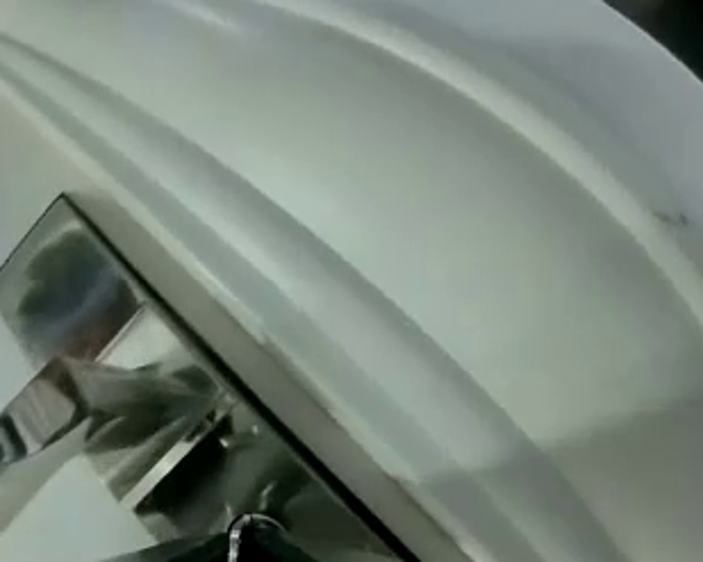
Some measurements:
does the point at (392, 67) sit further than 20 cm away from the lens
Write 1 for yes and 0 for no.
0
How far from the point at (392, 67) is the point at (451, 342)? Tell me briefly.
approx 9.7 cm
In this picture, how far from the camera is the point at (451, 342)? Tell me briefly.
About 10.4 cm.
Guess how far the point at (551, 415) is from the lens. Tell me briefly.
9.9 cm.
